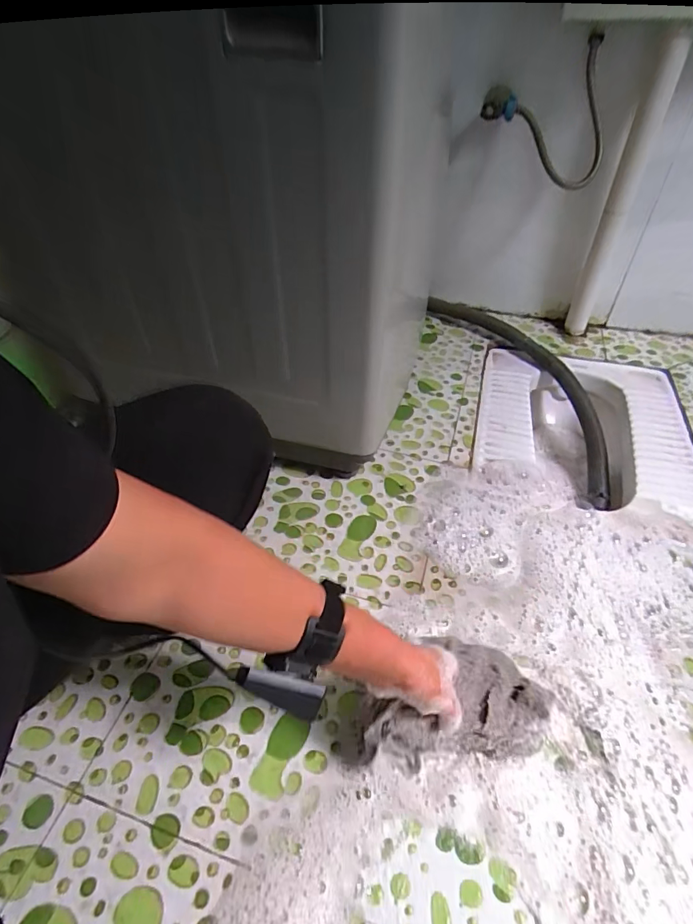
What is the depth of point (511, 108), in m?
0.860
